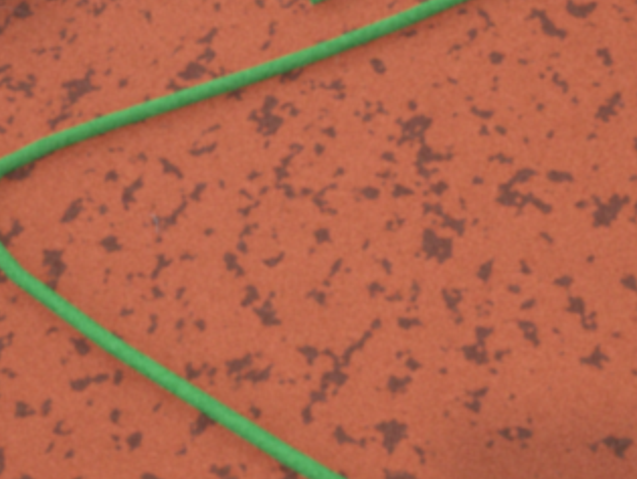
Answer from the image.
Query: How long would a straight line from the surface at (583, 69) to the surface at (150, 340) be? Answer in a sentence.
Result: Measured point to point, the surface at (583, 69) and the surface at (150, 340) are 7.3 in apart.
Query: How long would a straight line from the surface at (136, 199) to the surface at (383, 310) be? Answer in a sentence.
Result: Measured point to point, the surface at (136, 199) and the surface at (383, 310) are 4.0 in apart.
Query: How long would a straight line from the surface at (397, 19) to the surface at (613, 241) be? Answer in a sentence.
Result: Measured point to point, the surface at (397, 19) and the surface at (613, 241) are 4.8 in apart.
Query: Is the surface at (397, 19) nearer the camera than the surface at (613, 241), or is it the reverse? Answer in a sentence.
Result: Checking the surface at (397, 19) against the surface at (613, 241), the one with less depth is the surface at (613, 241).
